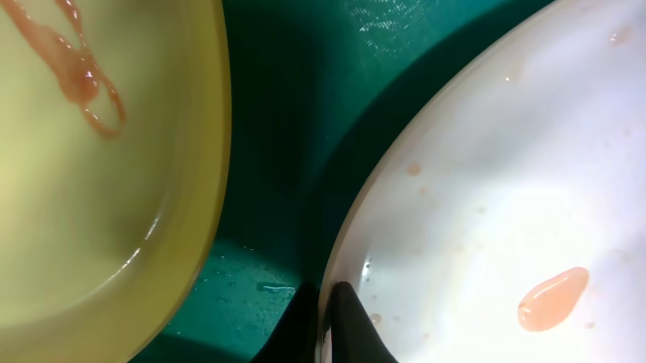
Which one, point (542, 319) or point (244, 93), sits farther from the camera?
point (542, 319)

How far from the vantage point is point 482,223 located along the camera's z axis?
95mm

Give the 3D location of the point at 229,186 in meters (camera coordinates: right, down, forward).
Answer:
(-0.026, 0.001, 0.088)

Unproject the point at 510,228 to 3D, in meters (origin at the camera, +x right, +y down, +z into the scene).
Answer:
(0.056, 0.014, 0.098)

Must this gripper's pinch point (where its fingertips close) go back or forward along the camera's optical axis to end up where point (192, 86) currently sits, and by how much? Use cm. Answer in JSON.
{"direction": "back", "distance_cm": 2.2}

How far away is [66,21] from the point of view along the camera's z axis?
64 millimetres

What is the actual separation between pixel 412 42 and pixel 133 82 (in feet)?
0.207

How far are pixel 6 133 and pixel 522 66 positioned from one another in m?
0.122

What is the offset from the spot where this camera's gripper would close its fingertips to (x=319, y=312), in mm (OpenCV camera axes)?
(-1, 2, -6)

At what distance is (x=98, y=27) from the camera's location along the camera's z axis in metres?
0.065

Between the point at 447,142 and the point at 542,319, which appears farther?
the point at 542,319

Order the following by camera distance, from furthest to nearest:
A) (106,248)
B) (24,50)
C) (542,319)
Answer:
(542,319) > (106,248) > (24,50)

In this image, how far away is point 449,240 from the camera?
0.096 meters

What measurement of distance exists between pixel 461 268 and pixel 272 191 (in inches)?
2.44

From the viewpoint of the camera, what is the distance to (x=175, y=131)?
0.076 metres

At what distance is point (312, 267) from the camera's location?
99 mm

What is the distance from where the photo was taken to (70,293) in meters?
0.092

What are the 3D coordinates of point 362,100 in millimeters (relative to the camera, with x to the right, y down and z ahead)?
(9, -20, 81)

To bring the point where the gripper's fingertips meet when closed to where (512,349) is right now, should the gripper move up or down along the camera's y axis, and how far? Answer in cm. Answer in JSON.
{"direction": "down", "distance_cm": 2.7}

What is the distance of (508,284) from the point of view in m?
0.106

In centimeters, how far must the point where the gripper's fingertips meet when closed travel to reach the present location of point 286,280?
1.3

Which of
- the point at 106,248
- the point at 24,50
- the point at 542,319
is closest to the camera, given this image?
the point at 24,50

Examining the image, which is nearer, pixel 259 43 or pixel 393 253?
pixel 259 43

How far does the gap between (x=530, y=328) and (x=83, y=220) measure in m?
0.144

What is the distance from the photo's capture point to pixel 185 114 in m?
0.075

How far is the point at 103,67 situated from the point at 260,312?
79mm

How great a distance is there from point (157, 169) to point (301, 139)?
0.036m
